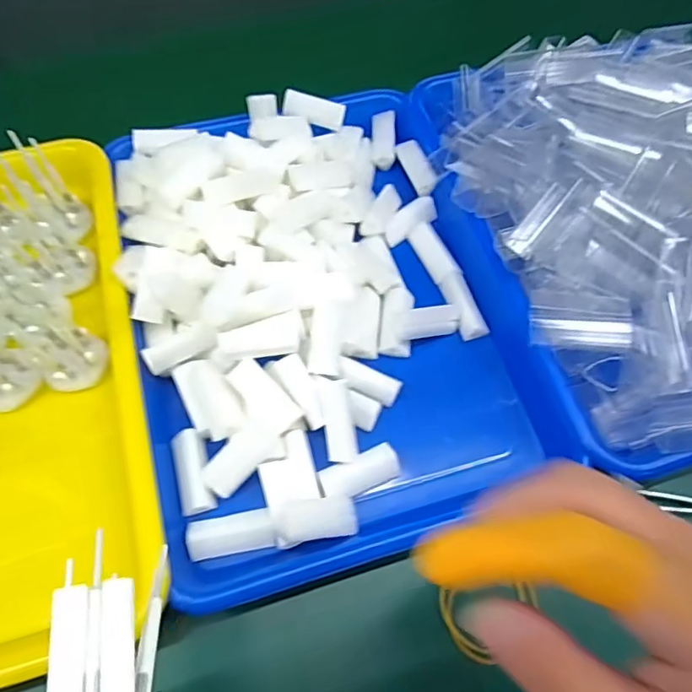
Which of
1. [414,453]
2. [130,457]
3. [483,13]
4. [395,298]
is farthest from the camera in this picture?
[483,13]

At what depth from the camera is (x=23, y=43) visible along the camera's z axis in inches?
68.55

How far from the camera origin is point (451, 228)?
0.404 m

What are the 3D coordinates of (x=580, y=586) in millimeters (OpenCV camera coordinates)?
(62, 64, 147)

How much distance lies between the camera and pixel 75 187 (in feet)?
1.280

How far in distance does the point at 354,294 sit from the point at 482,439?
0.120 meters

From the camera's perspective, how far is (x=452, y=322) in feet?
1.216

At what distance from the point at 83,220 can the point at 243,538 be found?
24.6 cm

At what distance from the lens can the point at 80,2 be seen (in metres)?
1.717

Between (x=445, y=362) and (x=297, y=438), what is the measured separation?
11.1cm

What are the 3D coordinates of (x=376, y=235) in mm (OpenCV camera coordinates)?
(22, -79, 399)

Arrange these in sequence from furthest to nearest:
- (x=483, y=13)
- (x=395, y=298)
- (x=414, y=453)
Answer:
(x=483, y=13), (x=395, y=298), (x=414, y=453)

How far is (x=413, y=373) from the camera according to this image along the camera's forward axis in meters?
0.358

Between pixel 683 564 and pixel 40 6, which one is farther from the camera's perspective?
pixel 40 6

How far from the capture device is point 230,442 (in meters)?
0.314

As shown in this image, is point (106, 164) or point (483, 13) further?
point (483, 13)

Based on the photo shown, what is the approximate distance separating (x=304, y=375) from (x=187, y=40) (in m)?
1.793

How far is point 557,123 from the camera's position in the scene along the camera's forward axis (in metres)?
0.384

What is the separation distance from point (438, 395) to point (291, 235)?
5.71 inches

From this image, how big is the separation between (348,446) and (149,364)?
0.422 feet

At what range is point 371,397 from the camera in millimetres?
339

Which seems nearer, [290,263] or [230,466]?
[230,466]

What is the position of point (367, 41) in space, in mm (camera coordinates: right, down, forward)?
(68, -965, 1767)
